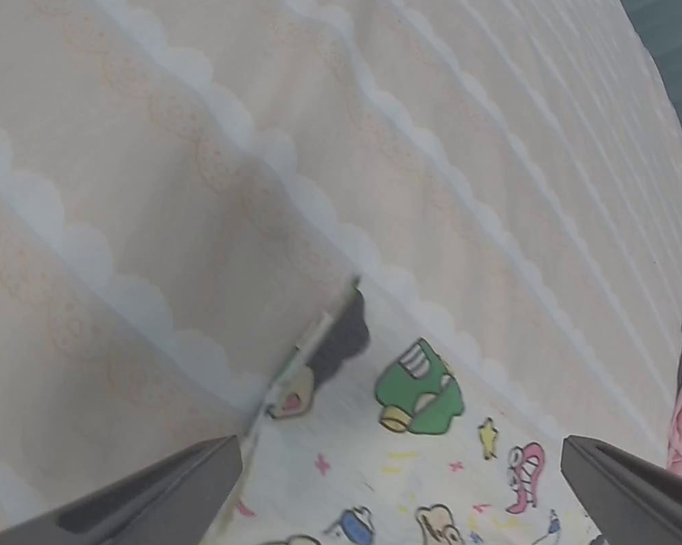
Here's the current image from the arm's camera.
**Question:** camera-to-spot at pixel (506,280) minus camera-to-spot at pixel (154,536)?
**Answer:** The difference in camera distance, the spot at pixel (506,280) minus the spot at pixel (154,536), is 6.1in.

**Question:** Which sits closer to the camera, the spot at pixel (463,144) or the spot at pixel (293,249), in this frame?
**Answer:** In the comparison between the spot at pixel (463,144) and the spot at pixel (293,249), the closer to the camera is the spot at pixel (293,249).

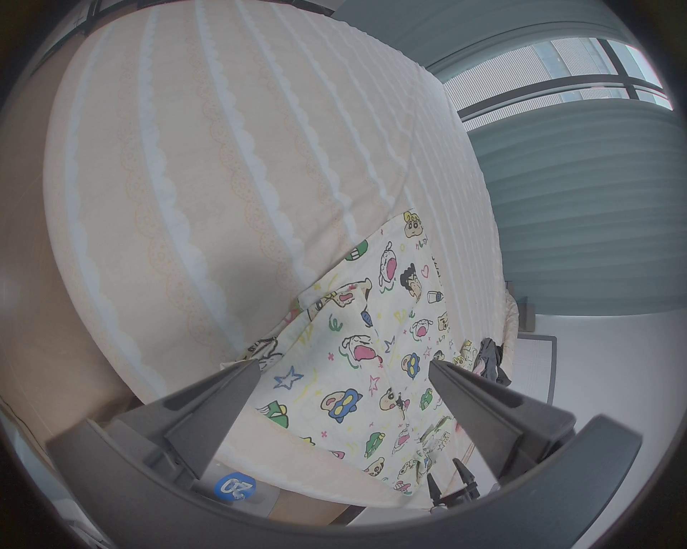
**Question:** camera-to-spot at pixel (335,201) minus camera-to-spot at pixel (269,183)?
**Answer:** The difference in camera distance, the spot at pixel (335,201) minus the spot at pixel (269,183), is 1.8in.

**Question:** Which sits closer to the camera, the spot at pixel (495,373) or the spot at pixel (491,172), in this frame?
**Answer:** In the comparison between the spot at pixel (495,373) and the spot at pixel (491,172), the closer to the camera is the spot at pixel (495,373).

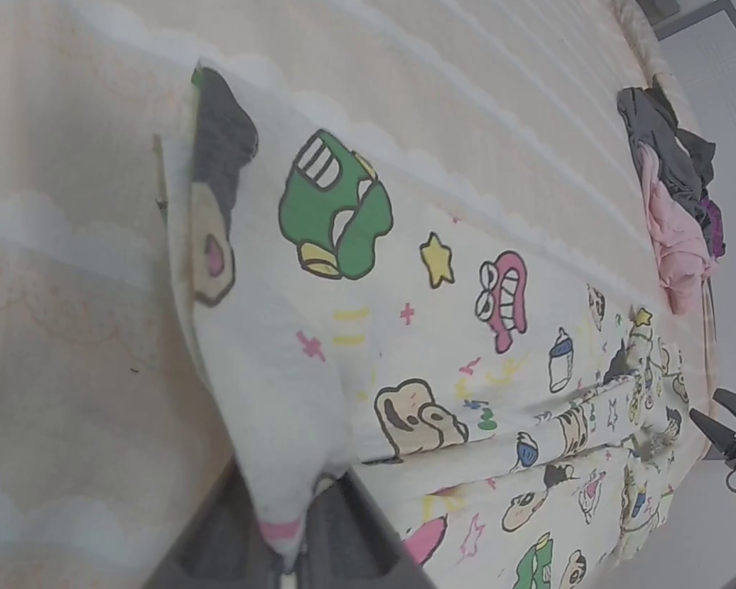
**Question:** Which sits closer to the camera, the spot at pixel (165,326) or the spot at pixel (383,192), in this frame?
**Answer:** In the comparison between the spot at pixel (165,326) and the spot at pixel (383,192), the closer to the camera is the spot at pixel (165,326).

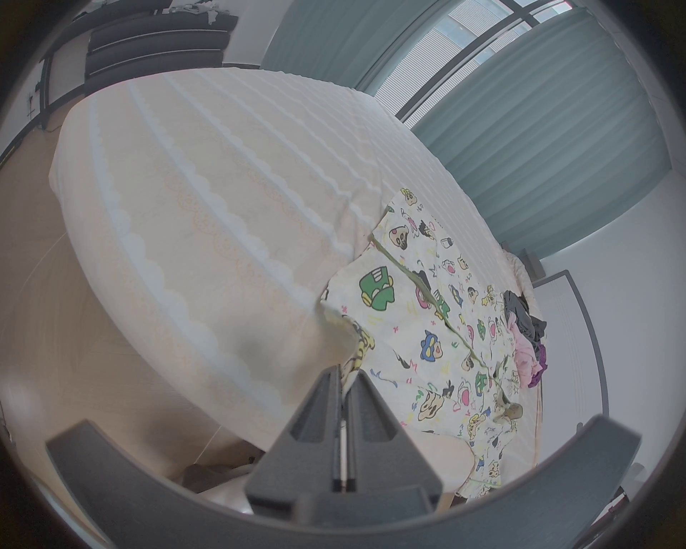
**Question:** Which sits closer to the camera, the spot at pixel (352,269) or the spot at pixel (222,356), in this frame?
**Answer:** In the comparison between the spot at pixel (352,269) and the spot at pixel (222,356), the closer to the camera is the spot at pixel (222,356).

